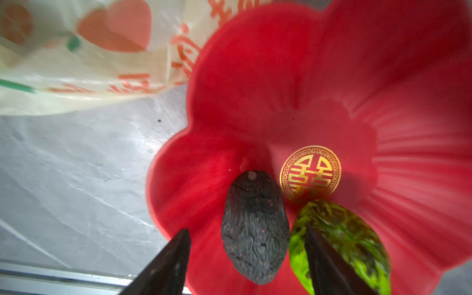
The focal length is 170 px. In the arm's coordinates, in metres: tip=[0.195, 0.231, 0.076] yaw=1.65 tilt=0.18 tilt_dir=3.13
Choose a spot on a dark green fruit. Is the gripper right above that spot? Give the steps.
Dark green fruit: at (254, 224)
Spot straight below the gripper: (243, 213)
Error right in the image ≈ 0.008 m
Error up in the image ≈ -0.007 m
Image right, in the arm's axes = (cos(yaw), sin(yaw)) = (cos(1.65), sin(1.65)) = (-0.079, 0.997)
Image up, in the arm's axes = (-sin(yaw), cos(yaw)) = (-0.997, -0.079)
Move = error right × image right + error up × image up = 0.008 × (-0.079, 0.997) + (-0.007) × (-0.997, -0.079) = (0.006, 0.009) m
Target = tip + move = (0.195, 0.231) + (0.006, 0.009) = (0.201, 0.240) m
Distance to move = √(0.006² + 0.009²) = 0.011 m
Lined up (within 0.02 m)? 0.011 < 0.02, so yes
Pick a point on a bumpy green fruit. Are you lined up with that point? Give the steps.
Bumpy green fruit: at (349, 235)
Spot straight below the gripper: (243, 213)
Error right in the image ≈ 0.080 m
Error up in the image ≈ -0.019 m
Image right, in the arm's axes = (cos(yaw), sin(yaw)) = (cos(1.65), sin(1.65)) = (-0.079, 0.997)
Image up, in the arm's axes = (-sin(yaw), cos(yaw)) = (-0.997, -0.079)
Move = error right × image right + error up × image up = 0.080 × (-0.079, 0.997) + (-0.019) × (-0.997, -0.079) = (0.013, 0.081) m
Target = tip + move = (0.195, 0.231) + (0.013, 0.081) = (0.208, 0.312) m
Distance to move = √(0.013² + 0.081²) = 0.082 m
Lined up (within 0.02 m)? 0.082 ≥ 0.02, so no
